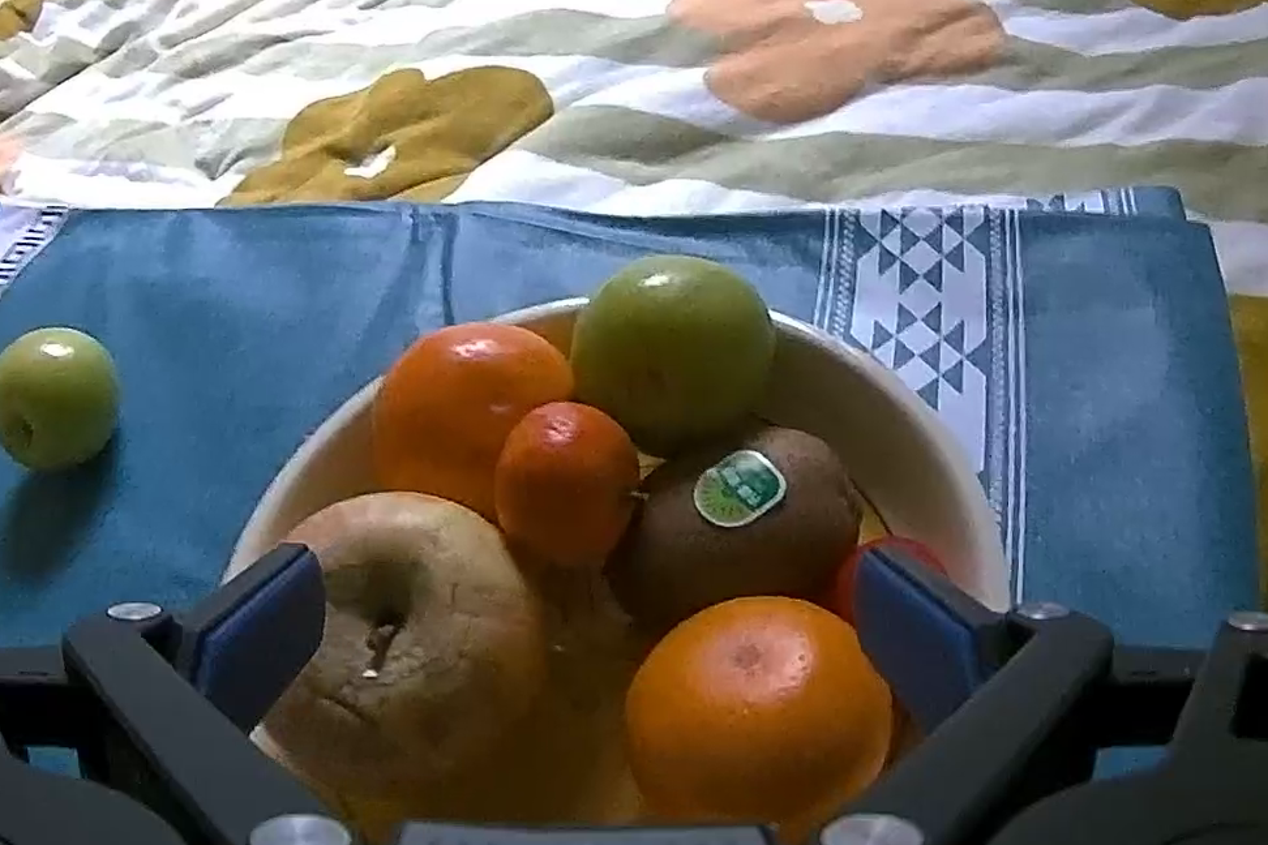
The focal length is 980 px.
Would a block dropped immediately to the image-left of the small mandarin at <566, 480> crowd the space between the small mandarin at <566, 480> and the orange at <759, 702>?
no
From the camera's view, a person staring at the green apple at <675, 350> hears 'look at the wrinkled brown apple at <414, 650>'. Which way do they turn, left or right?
left
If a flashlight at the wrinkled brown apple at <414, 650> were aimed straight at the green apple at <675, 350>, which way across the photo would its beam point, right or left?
right
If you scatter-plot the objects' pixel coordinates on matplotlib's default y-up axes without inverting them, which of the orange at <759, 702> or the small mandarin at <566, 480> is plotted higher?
the orange
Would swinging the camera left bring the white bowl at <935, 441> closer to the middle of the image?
no
